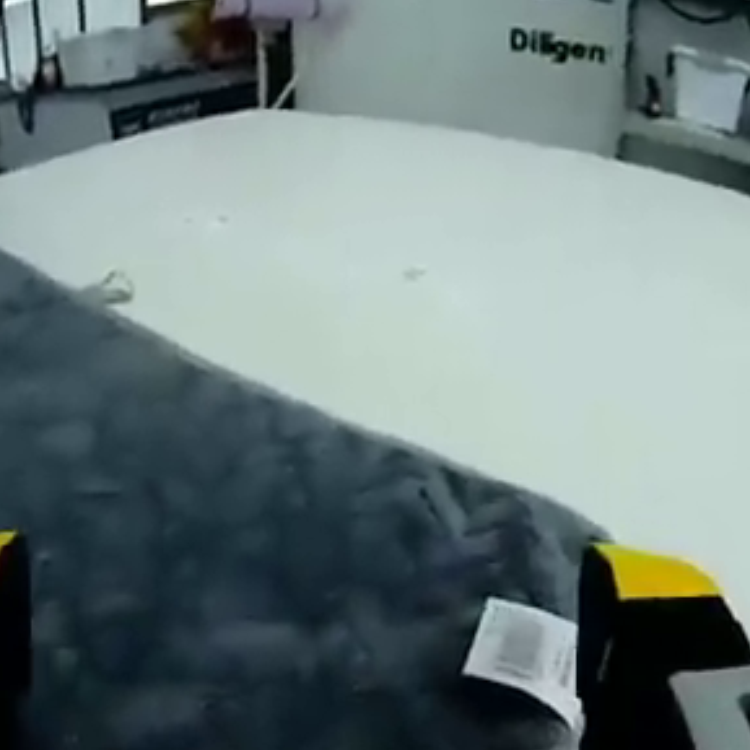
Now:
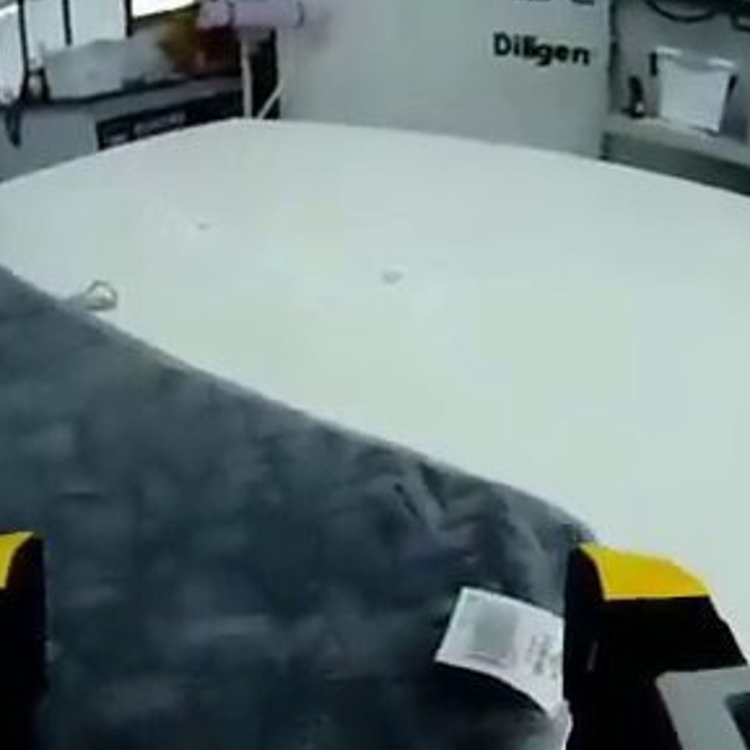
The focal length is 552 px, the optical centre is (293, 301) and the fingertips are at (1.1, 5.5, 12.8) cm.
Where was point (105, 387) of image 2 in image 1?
[122, 383]
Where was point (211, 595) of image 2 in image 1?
[234, 601]
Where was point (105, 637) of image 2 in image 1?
[124, 643]
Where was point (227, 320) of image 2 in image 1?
[246, 315]
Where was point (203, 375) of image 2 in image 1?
[225, 372]
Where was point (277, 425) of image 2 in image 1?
[300, 426]
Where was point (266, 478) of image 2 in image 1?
[289, 480]
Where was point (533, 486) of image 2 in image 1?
[556, 493]
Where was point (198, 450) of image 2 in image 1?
[219, 449]
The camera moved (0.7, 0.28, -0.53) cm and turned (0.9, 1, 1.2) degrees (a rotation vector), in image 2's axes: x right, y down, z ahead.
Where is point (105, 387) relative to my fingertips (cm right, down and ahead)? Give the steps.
Same point in image 1: (122, 383)
Lens distortion: small
With the camera's turn undone = (122, 383) rotated by (-0.9, -1, -1.2) degrees = (113, 396)
Disparity in y = 396 - 387 = 9 px, too small to triangulate
Depth by eye ≈ 27.8 cm
Right of the camera ≈ -10.0 cm
Down from the camera ≈ 4.6 cm
From the fingertips = (right, down, depth) - fingertips = (-10.0, 4.6, 27.8) - (1.1, 5.5, 12.8) = (-11.1, -0.9, 15.0) cm
Between the fingers? no
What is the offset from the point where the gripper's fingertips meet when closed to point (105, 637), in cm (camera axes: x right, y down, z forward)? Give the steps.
Same point in image 1: (124, 643)
Lens distortion: large, but it mostly cancels out here
With the camera's turn undone = (124, 643) rotated by (-0.9, -1, -1.2) degrees = (119, 661)
Disparity in y = 661 - 637 = 24 px
Pixels from centre = 661 - 301 = 360 px
Depth = (focal length * move down - pixels from centre * move ahead) / disparity = (552 * 0.28 - 360 * (-0.53)) / 24 = (154.56 - (-190.8)) / 24 = 345.36 / 24 = 14.4 cm
Right of the camera ≈ -6.0 cm
Down from the camera ≈ 10.7 cm
From the fingertips = (right, down, depth) - fingertips = (-6.0, 10.7, 14.4) - (1.1, 5.5, 12.8) = (-7.1, 5.2, 1.6) cm
Between the fingers? no
